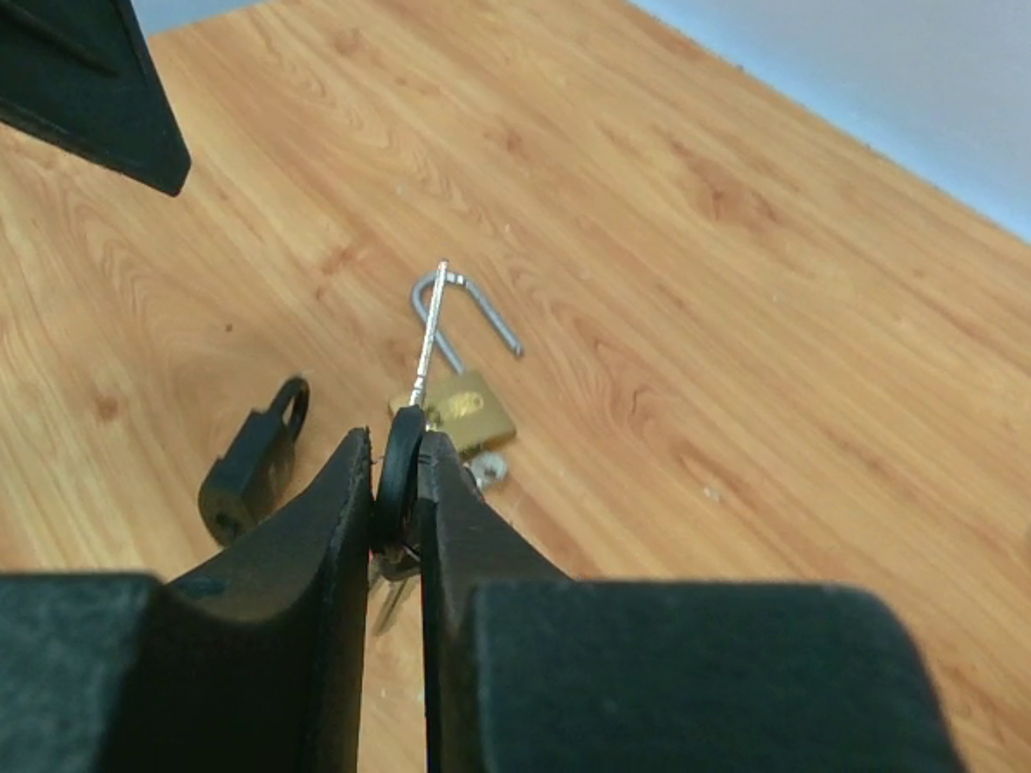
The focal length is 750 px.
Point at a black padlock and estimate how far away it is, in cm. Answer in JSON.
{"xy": [246, 479], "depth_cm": 32.6}
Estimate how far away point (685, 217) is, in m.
0.533
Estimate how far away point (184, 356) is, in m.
0.435
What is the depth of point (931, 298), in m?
0.497
